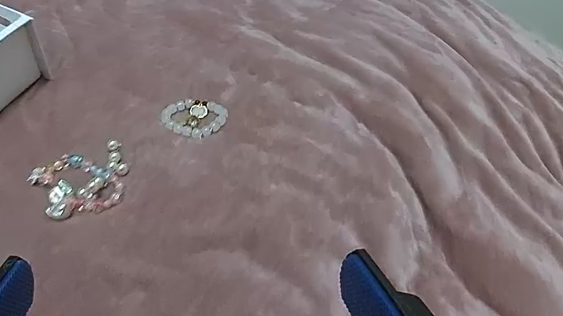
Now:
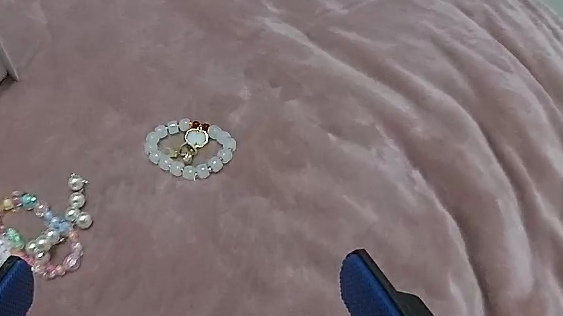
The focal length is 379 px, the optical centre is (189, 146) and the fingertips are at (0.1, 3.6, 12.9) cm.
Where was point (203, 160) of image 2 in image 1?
[205, 124]
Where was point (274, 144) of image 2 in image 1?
[255, 111]
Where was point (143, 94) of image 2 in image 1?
[155, 83]
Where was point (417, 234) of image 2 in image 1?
[363, 160]
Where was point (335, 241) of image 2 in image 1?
[304, 167]
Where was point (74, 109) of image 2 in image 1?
[102, 96]
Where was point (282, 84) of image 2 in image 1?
[258, 72]
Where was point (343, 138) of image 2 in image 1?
[305, 104]
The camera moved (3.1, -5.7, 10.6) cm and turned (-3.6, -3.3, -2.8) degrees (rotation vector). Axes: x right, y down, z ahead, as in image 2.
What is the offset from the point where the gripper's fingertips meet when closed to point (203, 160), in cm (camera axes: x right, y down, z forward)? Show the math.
Match in image 1: (205, 124)
Lens distortion: small
Without the rotation = (205, 124) rotated by (3.6, 3.3, 2.8) degrees = (229, 101)
Shift in y = 101 - 160 = -59 px
Pixels from centre = 101 - 146 = -45 px
Depth = (focal length * move down - pixels from centre * move ahead) / shift = (379 * (-5.7) - (-45) * 10.6) / (-59) = (-2160.3 - (-477)) / (-59) = -1683.3 / (-59) = 28.5 cm
Right of the camera = (x - centre x) * depth / focal length = (203 - 189) * 28.5 / 379 = 1.1 cm
Down from the camera = (y - centre y) * depth / focal length = (160 - 146) * 28.5 / 379 = 1.1 cm
From the fingertips = (right, down, depth) - fingertips = (1.1, 1.1, 28.5) - (0.1, 3.6, 12.9) = (1.0, -2.5, 15.6) cm
Is that point where the fingertips would close? no
